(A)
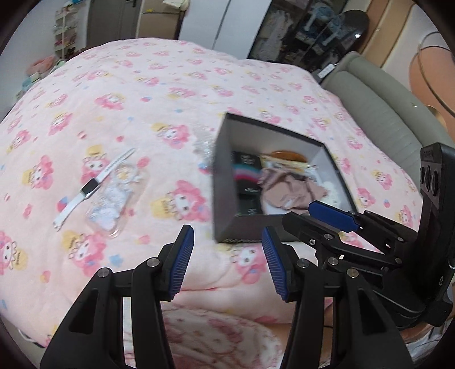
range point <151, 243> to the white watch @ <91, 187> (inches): 6.5
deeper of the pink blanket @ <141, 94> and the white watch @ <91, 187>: pink blanket
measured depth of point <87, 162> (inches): 10.9
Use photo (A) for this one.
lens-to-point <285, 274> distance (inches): 2.8
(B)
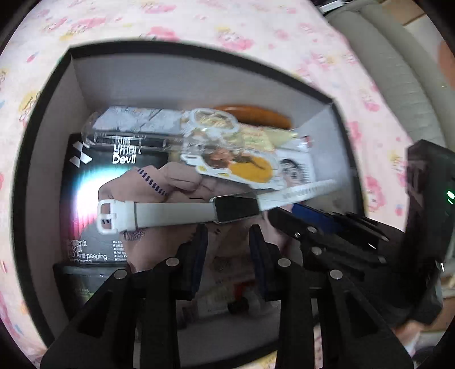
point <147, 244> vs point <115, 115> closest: point <147, 244>
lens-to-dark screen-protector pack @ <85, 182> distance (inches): 4.4
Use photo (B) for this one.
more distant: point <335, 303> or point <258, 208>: point <258, 208>
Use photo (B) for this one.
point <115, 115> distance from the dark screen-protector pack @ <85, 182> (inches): 2.7
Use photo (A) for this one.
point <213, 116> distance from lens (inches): 19.1
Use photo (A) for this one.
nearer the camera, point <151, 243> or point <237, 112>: point <151, 243>
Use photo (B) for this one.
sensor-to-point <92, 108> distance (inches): 5.4
